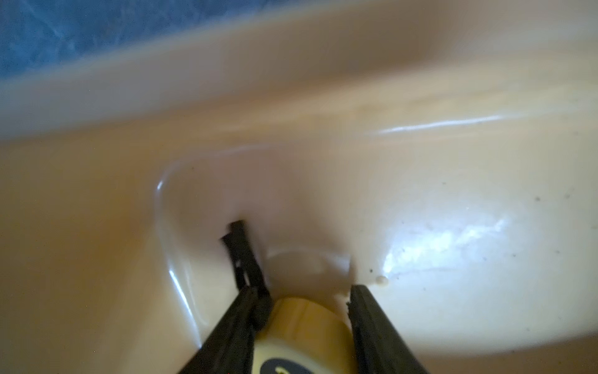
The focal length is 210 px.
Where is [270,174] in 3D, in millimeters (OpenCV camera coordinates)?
(-13, -3, 89)

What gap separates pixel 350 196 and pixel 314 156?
22 mm

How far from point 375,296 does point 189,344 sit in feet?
0.328

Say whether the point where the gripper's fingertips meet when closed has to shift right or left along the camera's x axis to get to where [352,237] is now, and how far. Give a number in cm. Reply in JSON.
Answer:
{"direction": "right", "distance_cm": 2.3}

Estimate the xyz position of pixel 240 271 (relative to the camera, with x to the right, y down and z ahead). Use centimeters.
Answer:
(-2.9, 4.0, 10.1)

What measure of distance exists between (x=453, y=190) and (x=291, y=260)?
7.2 cm

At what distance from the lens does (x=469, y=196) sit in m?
0.080

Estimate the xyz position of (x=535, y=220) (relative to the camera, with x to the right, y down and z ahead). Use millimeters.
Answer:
(89, 13, 79)

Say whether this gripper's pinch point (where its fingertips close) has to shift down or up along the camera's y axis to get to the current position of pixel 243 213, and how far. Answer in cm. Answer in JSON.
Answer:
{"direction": "up", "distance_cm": 3.7}

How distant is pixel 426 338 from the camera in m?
0.104

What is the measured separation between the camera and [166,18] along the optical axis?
0.076 meters

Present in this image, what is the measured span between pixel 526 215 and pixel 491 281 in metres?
0.031

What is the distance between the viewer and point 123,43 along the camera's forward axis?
8.1 centimetres

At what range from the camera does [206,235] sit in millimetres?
102

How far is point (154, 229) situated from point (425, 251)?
125mm

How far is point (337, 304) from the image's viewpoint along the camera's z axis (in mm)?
101

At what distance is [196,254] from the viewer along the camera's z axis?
0.349ft

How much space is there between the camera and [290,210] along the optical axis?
0.092 meters

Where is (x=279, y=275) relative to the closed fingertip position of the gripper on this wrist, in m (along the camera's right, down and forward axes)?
(-0.010, -0.008, 0.006)

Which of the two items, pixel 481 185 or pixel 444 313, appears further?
pixel 444 313

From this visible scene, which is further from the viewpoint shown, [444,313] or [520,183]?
[444,313]

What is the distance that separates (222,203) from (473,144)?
0.102 meters

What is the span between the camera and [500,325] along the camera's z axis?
0.096 m

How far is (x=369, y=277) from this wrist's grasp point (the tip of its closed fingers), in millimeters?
33

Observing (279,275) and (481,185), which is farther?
(279,275)
